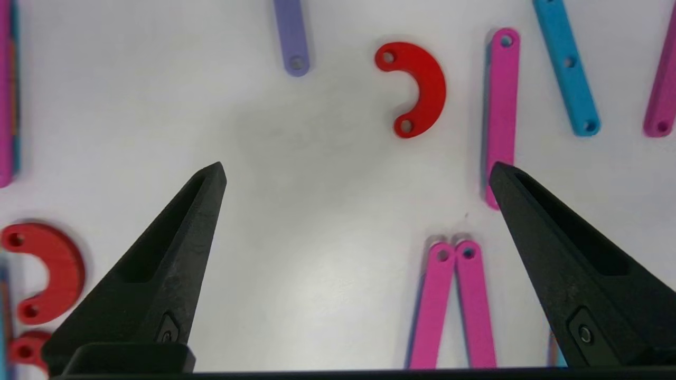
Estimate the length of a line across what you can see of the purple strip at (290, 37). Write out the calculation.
True span ≈ 1.8 cm
Edges: (279, 39), (305, 35)
Span in the image = √((305 − 279)² + (39 − 35)²) = 26 px
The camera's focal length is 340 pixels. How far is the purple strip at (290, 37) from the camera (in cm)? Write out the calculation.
Depth = focal length × true span / span in the image = 340 × 1.8 / 26 = 23.5 cm
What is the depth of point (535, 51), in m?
0.256
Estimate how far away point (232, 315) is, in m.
0.252
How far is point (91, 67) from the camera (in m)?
0.230
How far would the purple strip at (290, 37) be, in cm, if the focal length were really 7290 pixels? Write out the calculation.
Depth = focal length × true span / span in the image = 7290 × 1.8 / 26 = 504.7 cm
